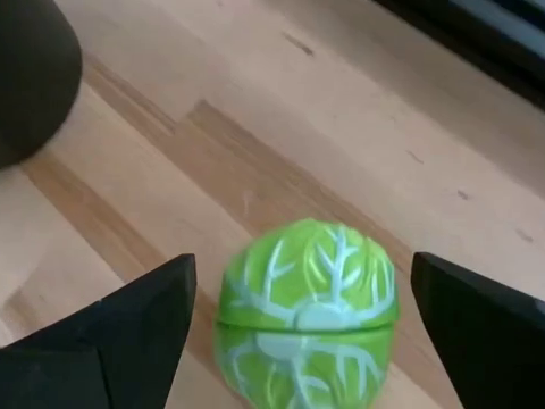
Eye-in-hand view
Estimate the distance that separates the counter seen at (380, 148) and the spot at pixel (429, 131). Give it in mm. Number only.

18

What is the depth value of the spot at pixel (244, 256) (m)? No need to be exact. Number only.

0.10

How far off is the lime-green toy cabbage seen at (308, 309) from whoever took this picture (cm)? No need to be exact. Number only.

8

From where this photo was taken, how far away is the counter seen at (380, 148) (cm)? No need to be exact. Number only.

13

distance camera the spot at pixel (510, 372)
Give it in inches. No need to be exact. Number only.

3

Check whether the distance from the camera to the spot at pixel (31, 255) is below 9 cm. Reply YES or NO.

NO.

